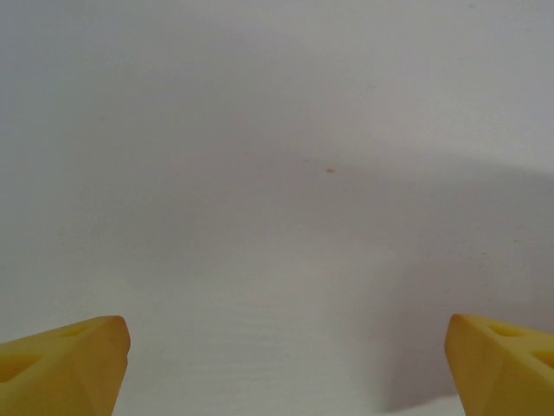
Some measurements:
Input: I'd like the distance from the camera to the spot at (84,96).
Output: 12.5 cm
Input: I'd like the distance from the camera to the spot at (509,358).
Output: 6.9 cm
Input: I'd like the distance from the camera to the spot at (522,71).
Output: 20.6 cm
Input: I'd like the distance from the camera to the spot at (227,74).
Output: 14.4 cm
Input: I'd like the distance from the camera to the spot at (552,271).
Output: 19.8 cm
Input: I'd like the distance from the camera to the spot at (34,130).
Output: 11.9 cm
